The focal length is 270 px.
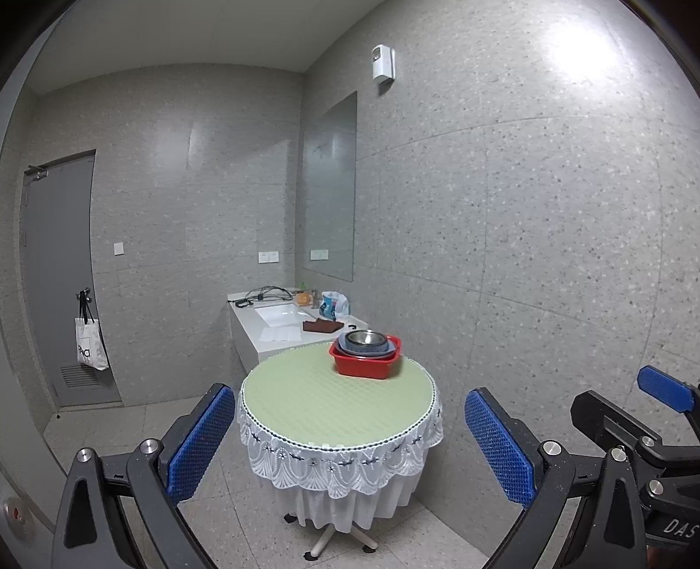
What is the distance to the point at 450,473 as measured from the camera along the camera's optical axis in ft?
2.726

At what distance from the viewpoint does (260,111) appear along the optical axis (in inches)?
77.42

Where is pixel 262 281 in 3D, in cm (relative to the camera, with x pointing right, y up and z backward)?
(-74.2, 3.1, -227.1)

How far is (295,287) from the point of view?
2375mm

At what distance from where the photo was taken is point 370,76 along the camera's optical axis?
1181 mm

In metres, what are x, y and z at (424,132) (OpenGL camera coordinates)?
(0.284, 0.589, -0.918)

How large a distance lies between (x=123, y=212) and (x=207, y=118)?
1.024m

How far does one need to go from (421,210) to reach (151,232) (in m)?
1.989

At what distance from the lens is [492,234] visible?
717mm

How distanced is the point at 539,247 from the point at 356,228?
97.5 cm

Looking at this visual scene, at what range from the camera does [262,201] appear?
7.060 ft

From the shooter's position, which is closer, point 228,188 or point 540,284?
point 540,284

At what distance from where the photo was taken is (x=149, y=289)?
180.7cm

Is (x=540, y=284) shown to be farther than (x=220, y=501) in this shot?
No

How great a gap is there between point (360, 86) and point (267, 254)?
1516 mm

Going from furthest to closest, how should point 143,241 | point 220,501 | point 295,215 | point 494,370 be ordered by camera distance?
point 295,215 → point 143,241 → point 220,501 → point 494,370

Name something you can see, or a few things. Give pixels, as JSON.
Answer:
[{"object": "grey door", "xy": [58, 263]}, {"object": "white sink counter", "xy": [252, 340]}, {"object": "red tub", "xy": [364, 367]}, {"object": "tote bag", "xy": [91, 344]}, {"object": "metal bowl", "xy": [364, 338]}, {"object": "round table", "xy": [303, 397]}]

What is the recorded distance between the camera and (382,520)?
3.187 ft
